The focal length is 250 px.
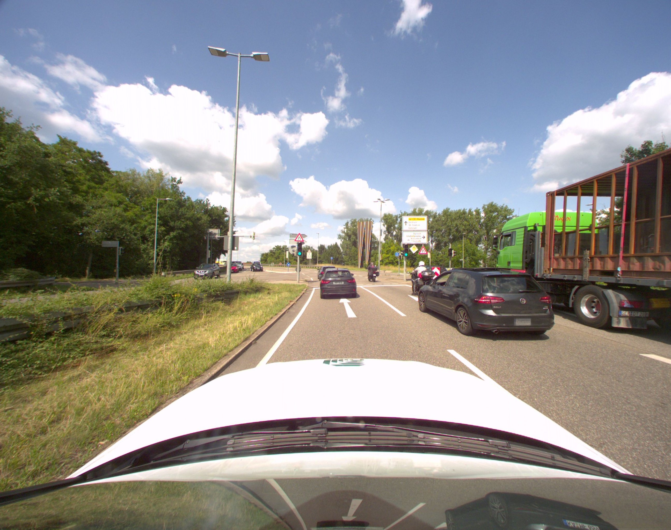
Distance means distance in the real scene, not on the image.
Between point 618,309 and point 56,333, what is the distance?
10.6 m

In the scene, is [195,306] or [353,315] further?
[353,315]

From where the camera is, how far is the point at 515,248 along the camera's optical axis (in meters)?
9.78

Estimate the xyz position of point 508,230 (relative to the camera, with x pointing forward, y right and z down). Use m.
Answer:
(10.40, 6.99, -1.33)

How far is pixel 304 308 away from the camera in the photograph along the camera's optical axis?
9115 millimetres

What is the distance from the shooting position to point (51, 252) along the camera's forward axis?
812 inches

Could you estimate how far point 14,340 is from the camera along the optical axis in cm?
318

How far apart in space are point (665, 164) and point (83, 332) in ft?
35.4

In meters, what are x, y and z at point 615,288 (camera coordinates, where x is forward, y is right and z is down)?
(6.04, 6.62, 0.58)

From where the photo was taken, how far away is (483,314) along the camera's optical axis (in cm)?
500

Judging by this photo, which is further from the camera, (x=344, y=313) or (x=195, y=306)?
(x=344, y=313)

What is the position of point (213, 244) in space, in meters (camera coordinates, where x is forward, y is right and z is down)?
(55.01, -27.74, -4.08)

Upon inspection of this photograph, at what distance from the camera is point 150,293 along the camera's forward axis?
5.46m

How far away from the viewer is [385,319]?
22.9 feet

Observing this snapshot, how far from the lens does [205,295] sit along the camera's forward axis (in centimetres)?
773

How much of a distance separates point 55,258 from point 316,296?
23918mm

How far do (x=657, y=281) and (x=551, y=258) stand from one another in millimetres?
2850

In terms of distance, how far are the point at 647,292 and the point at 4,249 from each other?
87.3 ft

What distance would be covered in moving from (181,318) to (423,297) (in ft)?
22.0

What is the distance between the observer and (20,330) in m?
3.27

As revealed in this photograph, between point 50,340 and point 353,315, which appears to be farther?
point 353,315

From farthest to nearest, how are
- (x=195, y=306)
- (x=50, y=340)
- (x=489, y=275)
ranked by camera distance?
1. (x=195, y=306)
2. (x=489, y=275)
3. (x=50, y=340)

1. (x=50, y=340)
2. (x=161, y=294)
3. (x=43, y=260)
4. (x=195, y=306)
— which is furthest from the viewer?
(x=43, y=260)
